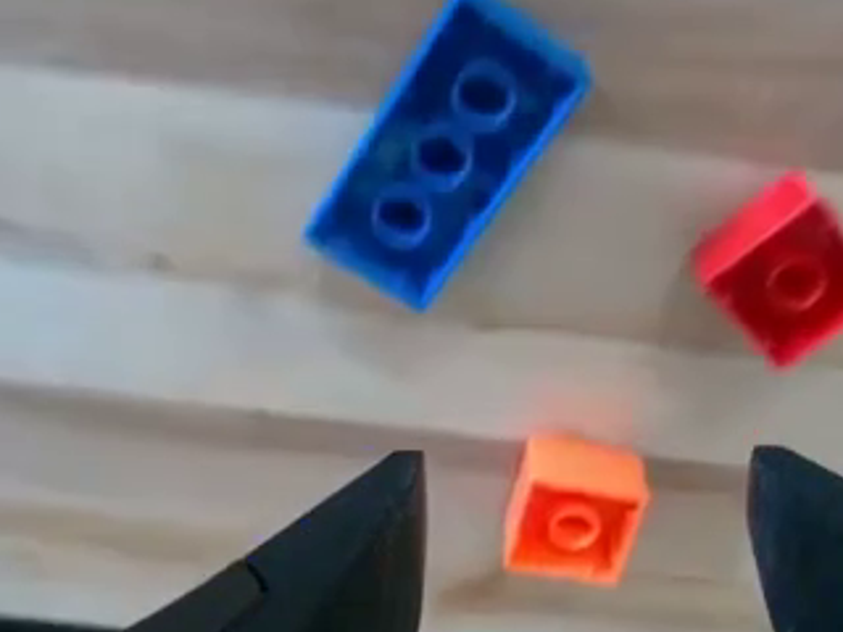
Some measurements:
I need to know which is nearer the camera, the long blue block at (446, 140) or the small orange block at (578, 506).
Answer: the long blue block
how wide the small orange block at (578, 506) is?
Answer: 3.5 centimeters
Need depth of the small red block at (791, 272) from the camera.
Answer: 19.5 centimeters
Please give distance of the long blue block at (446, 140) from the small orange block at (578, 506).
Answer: 10.3 centimeters
